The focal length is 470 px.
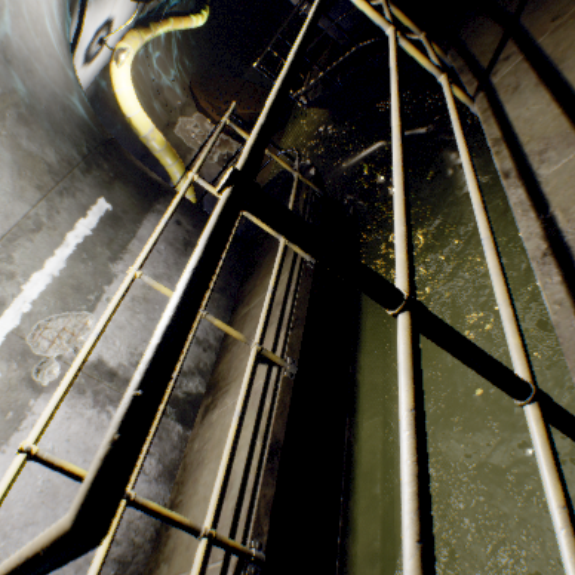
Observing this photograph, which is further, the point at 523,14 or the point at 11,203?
the point at 11,203

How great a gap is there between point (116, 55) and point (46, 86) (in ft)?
13.4

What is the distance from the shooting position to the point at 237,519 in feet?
8.96

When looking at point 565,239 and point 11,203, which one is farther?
point 11,203

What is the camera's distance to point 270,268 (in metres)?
5.02

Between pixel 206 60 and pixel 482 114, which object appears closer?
pixel 482 114

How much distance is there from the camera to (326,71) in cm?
770

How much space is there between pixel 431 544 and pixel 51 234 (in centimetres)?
440

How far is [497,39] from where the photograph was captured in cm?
347

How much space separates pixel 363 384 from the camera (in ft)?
13.1

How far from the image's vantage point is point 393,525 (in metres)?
3.11

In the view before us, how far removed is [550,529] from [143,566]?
8.76 feet

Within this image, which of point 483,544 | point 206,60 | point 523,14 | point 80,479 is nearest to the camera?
point 80,479

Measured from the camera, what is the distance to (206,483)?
335 cm

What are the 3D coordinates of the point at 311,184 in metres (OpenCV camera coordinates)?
(0.25, -1.15, 5.26)

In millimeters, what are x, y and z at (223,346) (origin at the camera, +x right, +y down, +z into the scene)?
(-683, 600, 4890)

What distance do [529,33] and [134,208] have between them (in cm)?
403

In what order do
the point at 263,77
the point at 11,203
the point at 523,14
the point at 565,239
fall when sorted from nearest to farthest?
the point at 565,239 < the point at 523,14 < the point at 11,203 < the point at 263,77

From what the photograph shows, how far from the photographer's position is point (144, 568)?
134 inches

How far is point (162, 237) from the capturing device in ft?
17.5

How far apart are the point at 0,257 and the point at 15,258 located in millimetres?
120

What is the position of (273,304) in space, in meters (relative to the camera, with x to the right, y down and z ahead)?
(-0.14, 0.15, 4.30)

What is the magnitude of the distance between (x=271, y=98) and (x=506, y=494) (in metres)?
2.41
